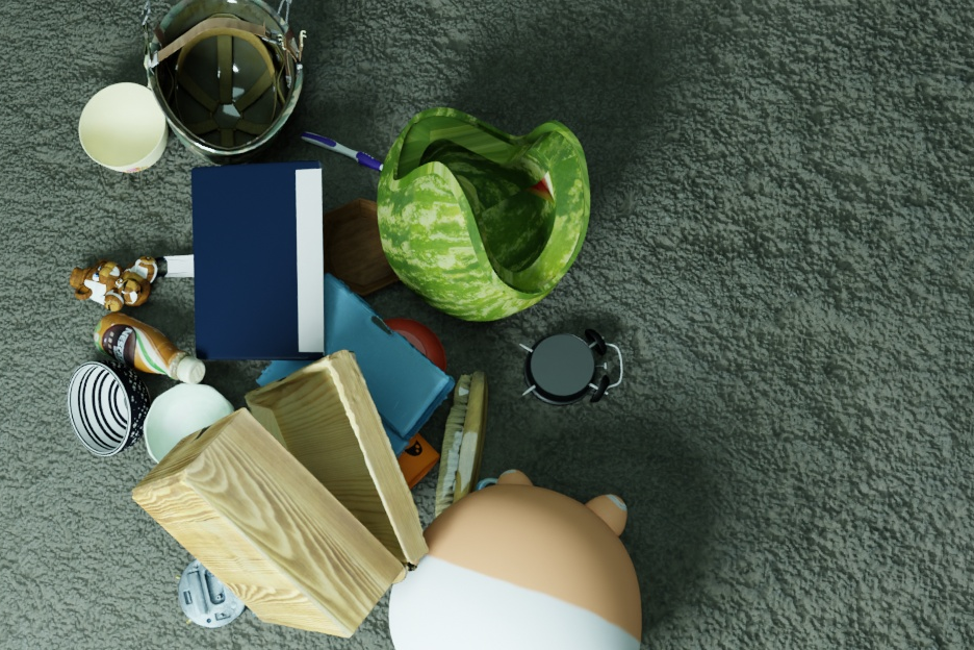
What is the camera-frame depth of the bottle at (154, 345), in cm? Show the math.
Edge pixels: (96, 324), (204, 377)
Real size across the view ≈ 15.2 cm
Apparent size = √((204 - 96)² + (377 - 324)²) = 120 px
Focal length ≈ 950 px
Depth = focal length × real size / apparent size = 950 × 15.2 / 120 = 120.3 cm
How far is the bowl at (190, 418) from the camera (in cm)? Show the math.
Edge pixels: (148, 454), (228, 400)
Real size across the view ≈ 12.2 cm
Apparent size = √((228 - 148)² + (454 - 400)²) = 97 px
Depth = focal length × real size / apparent size = 950 × 12.2 / 97 = 119.5 cm
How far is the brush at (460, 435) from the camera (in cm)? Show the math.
Edge pixels: (471, 373), (451, 504)
Real size across the view ≈ 16.1 cm
Apparent size = √((471 - 451)² + (504 - 373)²) = 133 px
Depth = focal length × real size / apparent size = 950 × 16.1 / 133 = 115.0 cm
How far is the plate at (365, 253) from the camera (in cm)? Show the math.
Edge pixels: (341, 206), (367, 295)
Real size across the view ≈ 12.1 cm
Apparent size = √((367 - 341)² + (295 - 206)²) = 93 px
Depth = focal length × real size / apparent size = 950 × 12.1 / 93 = 123.6 cm
